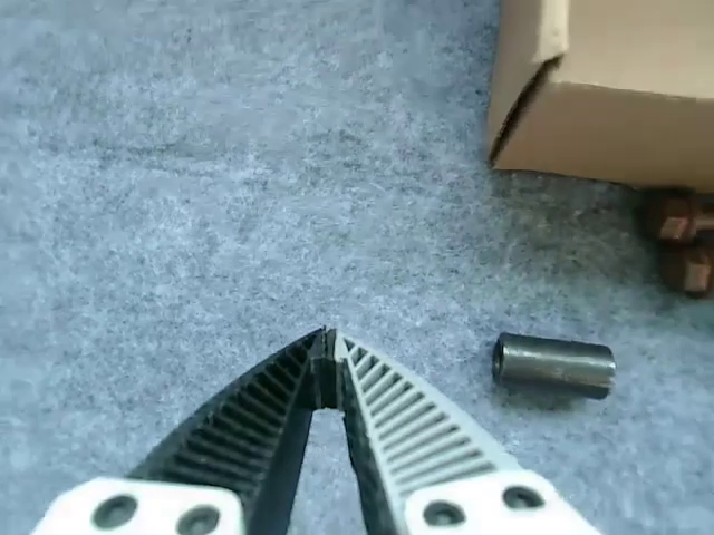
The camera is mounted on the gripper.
How wide does the hand have to open to take the loose sleeve?
16 millimetres
